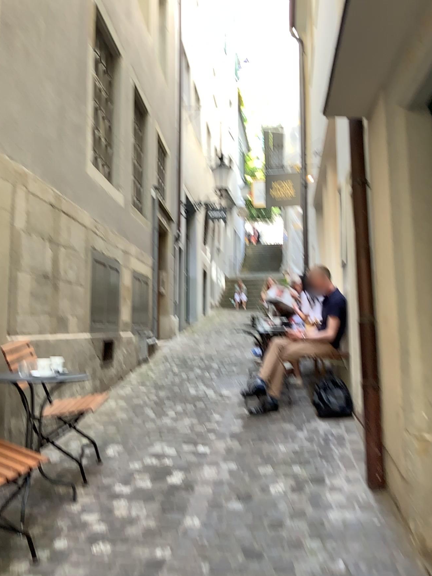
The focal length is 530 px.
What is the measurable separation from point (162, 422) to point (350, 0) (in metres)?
3.71

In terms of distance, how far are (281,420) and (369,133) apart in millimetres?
2672

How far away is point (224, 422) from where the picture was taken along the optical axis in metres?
4.79

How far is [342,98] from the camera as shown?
295 centimetres

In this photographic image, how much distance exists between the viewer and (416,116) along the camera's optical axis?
252cm

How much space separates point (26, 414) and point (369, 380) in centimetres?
202

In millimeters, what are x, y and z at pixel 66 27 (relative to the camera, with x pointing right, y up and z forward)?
(-1295, 2251, 4489)

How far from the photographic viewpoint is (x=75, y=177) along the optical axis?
15.9 ft

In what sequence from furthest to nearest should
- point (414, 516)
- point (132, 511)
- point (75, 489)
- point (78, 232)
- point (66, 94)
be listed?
point (78, 232), point (66, 94), point (75, 489), point (132, 511), point (414, 516)

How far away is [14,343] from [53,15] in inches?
110

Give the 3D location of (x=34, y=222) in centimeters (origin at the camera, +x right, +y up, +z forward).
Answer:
(-137, 49, 394)

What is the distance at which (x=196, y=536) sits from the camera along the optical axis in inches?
106

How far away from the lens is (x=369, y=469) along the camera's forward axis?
3.17 metres

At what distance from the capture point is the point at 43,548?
8.28 feet

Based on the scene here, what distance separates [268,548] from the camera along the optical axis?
255cm

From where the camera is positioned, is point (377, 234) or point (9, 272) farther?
point (9, 272)

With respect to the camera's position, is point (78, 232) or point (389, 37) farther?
point (78, 232)

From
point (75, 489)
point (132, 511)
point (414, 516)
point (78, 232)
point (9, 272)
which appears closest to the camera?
point (414, 516)

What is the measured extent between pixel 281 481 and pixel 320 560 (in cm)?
92

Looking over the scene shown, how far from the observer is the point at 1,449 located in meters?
2.68

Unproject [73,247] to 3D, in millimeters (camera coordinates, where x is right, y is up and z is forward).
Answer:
(-1303, 373, 4792)

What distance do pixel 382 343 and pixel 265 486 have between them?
1137 millimetres

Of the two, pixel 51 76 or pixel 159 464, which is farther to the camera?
pixel 51 76
